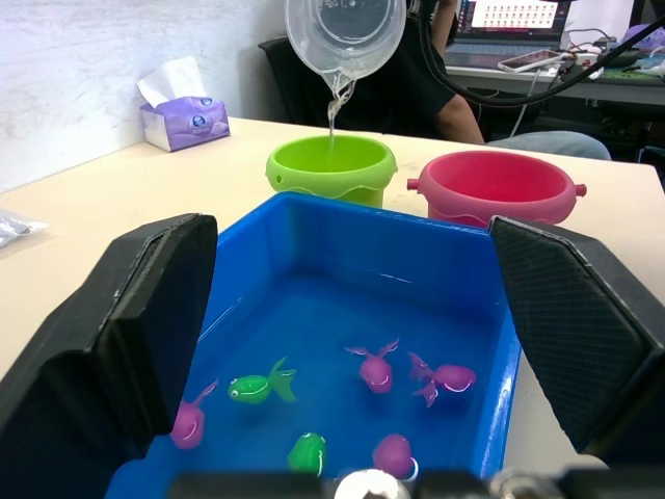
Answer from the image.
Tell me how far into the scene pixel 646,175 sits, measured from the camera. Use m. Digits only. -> 0.556
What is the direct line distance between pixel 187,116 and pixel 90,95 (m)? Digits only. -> 0.159
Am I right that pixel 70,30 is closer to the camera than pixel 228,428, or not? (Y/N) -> N
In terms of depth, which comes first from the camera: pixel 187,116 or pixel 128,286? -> pixel 128,286
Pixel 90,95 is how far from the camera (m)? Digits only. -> 0.658
